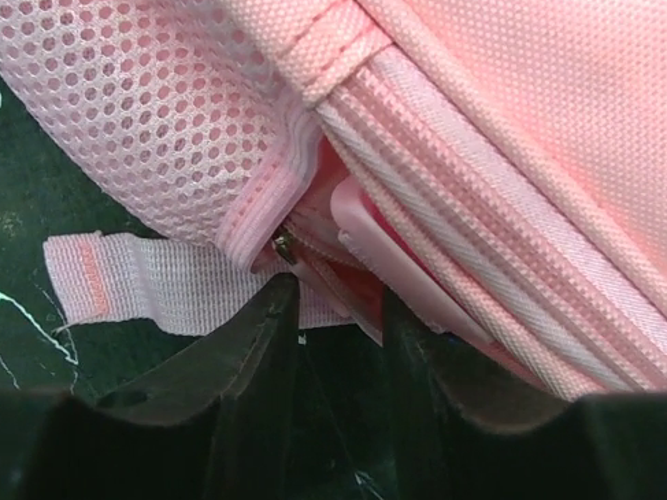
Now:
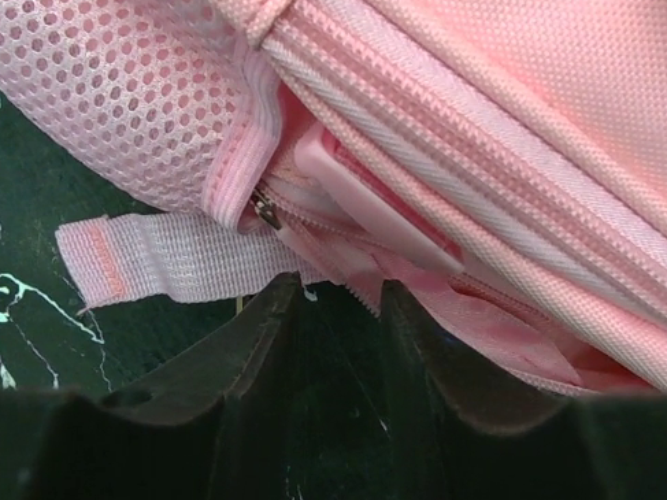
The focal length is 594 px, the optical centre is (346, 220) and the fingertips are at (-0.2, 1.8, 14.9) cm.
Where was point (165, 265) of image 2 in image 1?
[155, 292]
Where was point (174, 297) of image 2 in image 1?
[161, 325]
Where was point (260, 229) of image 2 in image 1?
[272, 268]
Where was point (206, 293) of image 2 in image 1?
[195, 327]
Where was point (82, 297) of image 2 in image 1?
[62, 313]
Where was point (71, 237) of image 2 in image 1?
[60, 250]
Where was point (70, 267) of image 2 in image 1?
[54, 281]
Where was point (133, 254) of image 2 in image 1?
[123, 274]
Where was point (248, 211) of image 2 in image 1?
[266, 249]
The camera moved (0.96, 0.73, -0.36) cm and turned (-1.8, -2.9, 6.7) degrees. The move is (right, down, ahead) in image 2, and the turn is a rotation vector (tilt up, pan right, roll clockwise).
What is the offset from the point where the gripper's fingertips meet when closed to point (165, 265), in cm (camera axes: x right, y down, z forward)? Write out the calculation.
Match in image 1: (155, 292)
Lens distortion: small
Corrected for the turn = (155, 292) rotated by (1.8, 2.9, -6.7) degrees = (197, 292)
Shift in x = 197 - 165 = 32 px
Pixels from centre = 197 - 346 = -149 px
Depth = (focal length · move right - pixels from centre · move ahead) / shift = (594 · 0.96 - (-149) · (-0.36)) / 32 = (570.24 - 53.64) / 32 = 516.6 / 32 = 16.1 cm
Right of the camera = (x - centre x) · depth / focal length = (165 - 346) · 16.1 / 594 = -4.9 cm
Down from the camera = (y - centre y) · depth / focal length = (265 - 220) · 16.1 / 594 = 1.2 cm
Offset = (right, down, depth) - fingertips = (-4.9, 1.2, 16.1) - (-0.2, 1.8, 14.9) = (-4.7, -0.6, 1.2) cm
If I closed now, would that point be between the fingertips? maybe
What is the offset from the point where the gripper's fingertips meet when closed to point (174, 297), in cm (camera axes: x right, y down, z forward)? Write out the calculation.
Match in image 1: (161, 325)
Lens distortion: small
Corrected for the turn = (161, 325) rotated by (1.8, 2.9, -6.7) degrees = (206, 323)
Shift in x = 206 - 174 = 32 px
Pixels from centre = 206 - 346 = -140 px
Depth = (focal length · move right - pixels from centre · move ahead) / shift = (594 · 0.96 - (-140) · (-0.36)) / 32 = (570.24 - 50.4) / 32 = 519.84 / 32 = 16.2 cm
Right of the camera = (x - centre x) · depth / focal length = (174 - 346) · 16.2 / 594 = -4.7 cm
Down from the camera = (y - centre y) · depth / focal length = (297 - 220) · 16.2 / 594 = 2.1 cm
Offset = (right, down, depth) - fingertips = (-4.7, 2.1, 16.2) - (-0.2, 1.8, 14.9) = (-4.5, 0.3, 1.3) cm
If I closed now, would that point be between the fingertips? maybe
